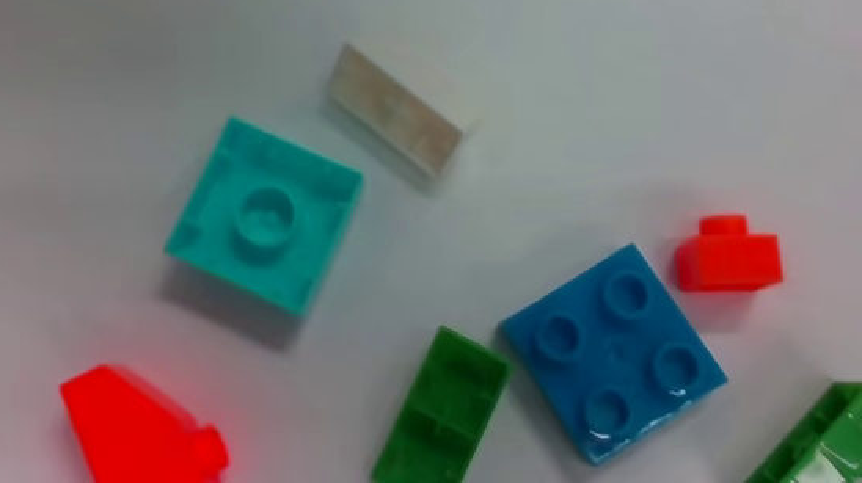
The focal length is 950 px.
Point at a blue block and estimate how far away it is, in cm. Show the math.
Location: (611, 353)
Opposite edges: (545, 398), (679, 307)
Apparent size = sqrt((679 - 545)**2 + (398 - 307)**2) = 162 px
True size ~ 3.1 cm
Distance = focal length * true size / apparent size = 950 * 3.1 / 162 = 18.2 cm
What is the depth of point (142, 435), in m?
0.183
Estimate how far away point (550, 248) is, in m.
0.201
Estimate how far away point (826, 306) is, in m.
0.195
